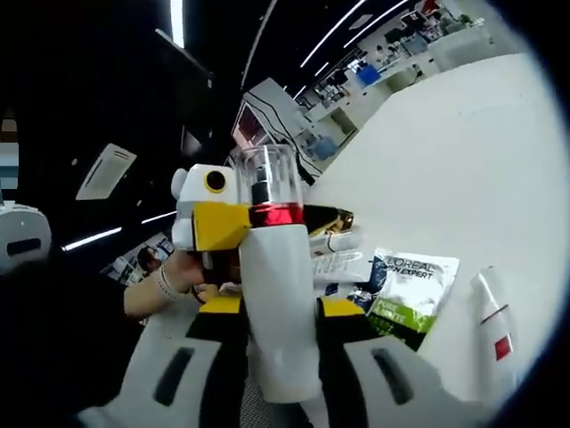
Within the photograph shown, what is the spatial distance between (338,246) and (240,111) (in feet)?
1.890

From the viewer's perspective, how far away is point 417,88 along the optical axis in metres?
0.535

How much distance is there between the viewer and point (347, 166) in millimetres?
521

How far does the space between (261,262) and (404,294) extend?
0.155 meters

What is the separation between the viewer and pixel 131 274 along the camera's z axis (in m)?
3.578

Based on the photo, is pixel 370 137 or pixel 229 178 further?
pixel 370 137

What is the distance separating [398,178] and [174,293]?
1.382ft

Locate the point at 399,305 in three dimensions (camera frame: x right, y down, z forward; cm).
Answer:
(11.5, 9.1, 14.3)

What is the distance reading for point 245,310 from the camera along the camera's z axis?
3.54 inches

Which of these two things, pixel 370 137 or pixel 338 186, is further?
pixel 370 137

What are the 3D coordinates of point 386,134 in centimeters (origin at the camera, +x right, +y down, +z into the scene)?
(31.2, -24.1, 47.2)

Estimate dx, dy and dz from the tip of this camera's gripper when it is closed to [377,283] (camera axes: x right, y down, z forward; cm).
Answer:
(9.7, 2.4, 5.8)

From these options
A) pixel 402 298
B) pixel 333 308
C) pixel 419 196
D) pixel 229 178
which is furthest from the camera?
pixel 419 196

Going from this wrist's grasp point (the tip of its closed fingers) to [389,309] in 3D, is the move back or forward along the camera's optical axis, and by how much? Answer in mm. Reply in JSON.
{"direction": "forward", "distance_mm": 20}

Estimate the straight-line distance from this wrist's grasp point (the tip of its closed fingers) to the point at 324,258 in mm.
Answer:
150

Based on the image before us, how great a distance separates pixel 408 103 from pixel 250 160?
730 mm

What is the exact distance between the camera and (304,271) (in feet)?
0.306

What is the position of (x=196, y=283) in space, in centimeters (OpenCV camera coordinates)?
(-11.4, 9.1, 21.6)

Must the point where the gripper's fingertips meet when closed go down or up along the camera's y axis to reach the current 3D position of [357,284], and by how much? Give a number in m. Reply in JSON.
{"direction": "down", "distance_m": 0.033}

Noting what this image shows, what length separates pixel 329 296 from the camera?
0.228m

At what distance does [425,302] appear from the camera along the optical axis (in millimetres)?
122

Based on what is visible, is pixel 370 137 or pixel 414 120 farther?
pixel 370 137

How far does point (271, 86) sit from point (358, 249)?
540.0cm

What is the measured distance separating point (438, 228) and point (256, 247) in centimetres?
20.9

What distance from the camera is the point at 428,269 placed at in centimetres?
14.3

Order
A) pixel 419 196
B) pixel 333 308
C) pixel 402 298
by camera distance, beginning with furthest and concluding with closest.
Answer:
pixel 419 196 > pixel 402 298 > pixel 333 308

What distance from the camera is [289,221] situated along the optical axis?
0.321 ft
